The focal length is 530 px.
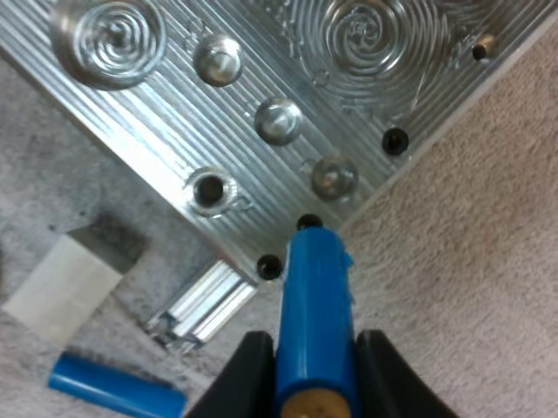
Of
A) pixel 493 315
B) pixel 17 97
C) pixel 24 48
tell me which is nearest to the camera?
pixel 24 48

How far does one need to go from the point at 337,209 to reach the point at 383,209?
67 millimetres

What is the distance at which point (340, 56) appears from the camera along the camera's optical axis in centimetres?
19.7

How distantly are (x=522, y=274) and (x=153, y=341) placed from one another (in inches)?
7.57

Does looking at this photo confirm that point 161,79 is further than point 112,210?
No

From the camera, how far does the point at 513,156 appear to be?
0.267 m

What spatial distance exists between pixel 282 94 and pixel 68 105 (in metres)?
0.077

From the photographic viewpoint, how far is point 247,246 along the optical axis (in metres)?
0.204

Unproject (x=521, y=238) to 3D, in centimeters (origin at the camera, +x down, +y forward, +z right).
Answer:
(1.1, 27.5, 12.1)

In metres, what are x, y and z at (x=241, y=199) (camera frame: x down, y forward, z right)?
(-0.007, 0.201, -0.017)

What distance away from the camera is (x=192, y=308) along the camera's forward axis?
24.3 cm

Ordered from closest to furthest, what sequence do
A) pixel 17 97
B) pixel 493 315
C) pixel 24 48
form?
pixel 24 48, pixel 17 97, pixel 493 315

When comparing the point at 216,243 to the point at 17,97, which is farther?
the point at 17,97

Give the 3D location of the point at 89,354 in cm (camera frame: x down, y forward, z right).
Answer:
(6.8, 26.3, -9.7)

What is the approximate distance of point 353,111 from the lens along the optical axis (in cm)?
20.0

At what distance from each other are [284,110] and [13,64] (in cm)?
9.7

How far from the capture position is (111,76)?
192mm

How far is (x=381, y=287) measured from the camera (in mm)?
273

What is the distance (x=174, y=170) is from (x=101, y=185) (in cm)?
7.1

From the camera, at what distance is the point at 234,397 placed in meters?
0.081

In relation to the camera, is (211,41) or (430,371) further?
(430,371)

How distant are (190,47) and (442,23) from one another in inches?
3.65

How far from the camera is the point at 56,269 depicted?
21.8 centimetres
